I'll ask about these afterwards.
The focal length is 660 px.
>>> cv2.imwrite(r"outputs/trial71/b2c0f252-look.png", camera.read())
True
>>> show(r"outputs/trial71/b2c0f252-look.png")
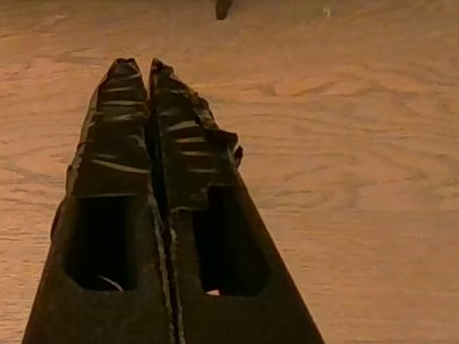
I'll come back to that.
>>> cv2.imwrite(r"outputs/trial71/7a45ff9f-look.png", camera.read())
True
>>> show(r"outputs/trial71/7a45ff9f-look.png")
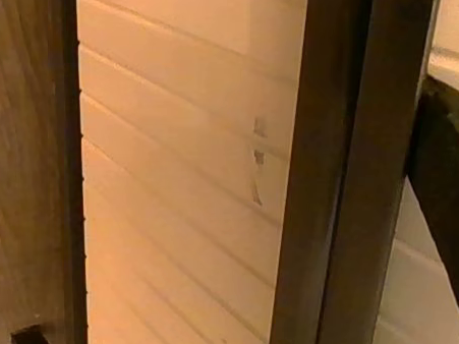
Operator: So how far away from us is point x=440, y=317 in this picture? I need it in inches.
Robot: About 6.1 inches
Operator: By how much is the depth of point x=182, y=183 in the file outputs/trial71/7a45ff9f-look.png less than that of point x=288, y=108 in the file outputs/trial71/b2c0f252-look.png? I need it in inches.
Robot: 20.8 inches
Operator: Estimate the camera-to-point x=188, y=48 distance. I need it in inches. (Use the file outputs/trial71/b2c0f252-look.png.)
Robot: About 29.6 inches
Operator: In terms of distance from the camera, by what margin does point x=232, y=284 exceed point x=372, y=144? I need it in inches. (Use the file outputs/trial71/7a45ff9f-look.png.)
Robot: About 3.1 inches
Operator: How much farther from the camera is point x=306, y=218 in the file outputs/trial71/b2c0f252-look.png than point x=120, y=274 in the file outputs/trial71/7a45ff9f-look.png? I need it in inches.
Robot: 17.3 inches
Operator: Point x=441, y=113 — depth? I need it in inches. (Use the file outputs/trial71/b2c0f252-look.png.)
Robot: About 31.4 inches
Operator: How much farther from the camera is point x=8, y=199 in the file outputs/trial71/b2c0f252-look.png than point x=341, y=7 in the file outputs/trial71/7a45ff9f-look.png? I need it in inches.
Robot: 20.8 inches
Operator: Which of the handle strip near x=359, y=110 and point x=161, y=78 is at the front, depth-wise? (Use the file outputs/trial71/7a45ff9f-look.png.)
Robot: The handle strip near x=359, y=110
